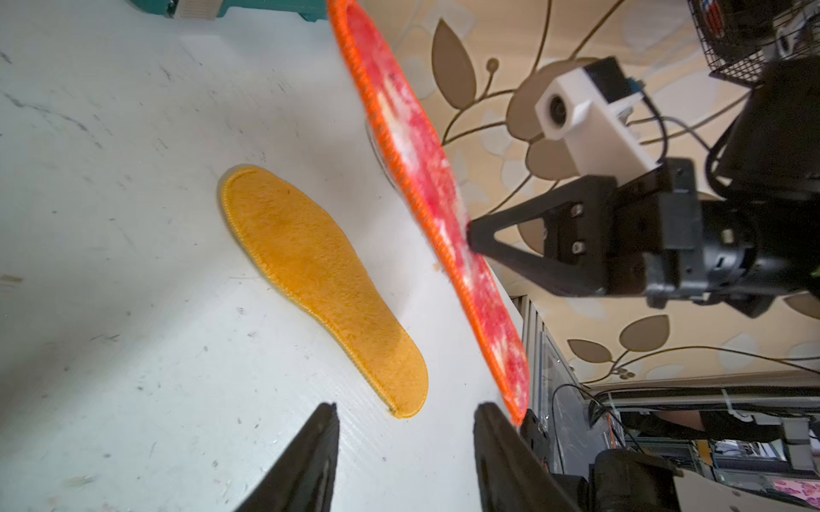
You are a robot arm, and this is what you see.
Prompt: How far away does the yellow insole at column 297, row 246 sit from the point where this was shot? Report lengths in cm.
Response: 21.9 cm.

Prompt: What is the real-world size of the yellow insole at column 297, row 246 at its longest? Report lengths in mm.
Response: 239 mm.

